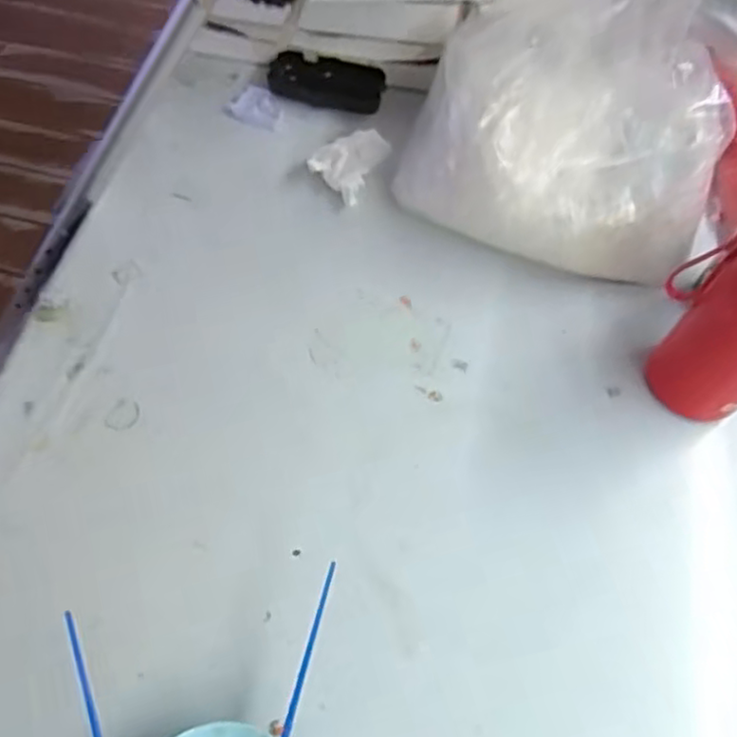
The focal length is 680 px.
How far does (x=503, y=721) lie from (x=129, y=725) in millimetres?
218

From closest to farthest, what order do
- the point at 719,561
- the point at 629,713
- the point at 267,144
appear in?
the point at 629,713 < the point at 719,561 < the point at 267,144

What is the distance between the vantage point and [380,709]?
1.290ft

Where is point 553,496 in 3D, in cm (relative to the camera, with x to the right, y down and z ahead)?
(12.8, 8.9, 47.6)

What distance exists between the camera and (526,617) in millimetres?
437

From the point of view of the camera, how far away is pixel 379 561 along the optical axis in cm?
43.5

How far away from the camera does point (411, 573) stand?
43.5 centimetres

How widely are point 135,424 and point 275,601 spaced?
16.0 centimetres

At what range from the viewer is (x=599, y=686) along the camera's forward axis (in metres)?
0.424

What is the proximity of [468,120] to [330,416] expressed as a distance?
24.3cm

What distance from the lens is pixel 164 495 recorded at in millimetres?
443

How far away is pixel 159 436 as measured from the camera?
1.527ft

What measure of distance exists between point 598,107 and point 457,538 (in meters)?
0.318

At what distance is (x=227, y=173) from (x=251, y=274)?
4.72 inches

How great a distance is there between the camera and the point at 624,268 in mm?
557

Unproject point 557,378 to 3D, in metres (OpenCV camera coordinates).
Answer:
(0.142, 0.008, 0.520)

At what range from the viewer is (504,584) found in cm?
44.4

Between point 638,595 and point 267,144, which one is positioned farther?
point 267,144

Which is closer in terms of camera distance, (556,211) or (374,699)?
(374,699)

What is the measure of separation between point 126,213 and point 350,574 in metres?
0.359

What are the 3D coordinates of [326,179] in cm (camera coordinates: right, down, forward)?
(-3.7, -16.5, 59.5)

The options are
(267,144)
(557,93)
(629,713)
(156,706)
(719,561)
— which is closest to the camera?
(156,706)

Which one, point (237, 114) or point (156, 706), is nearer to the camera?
point (156, 706)
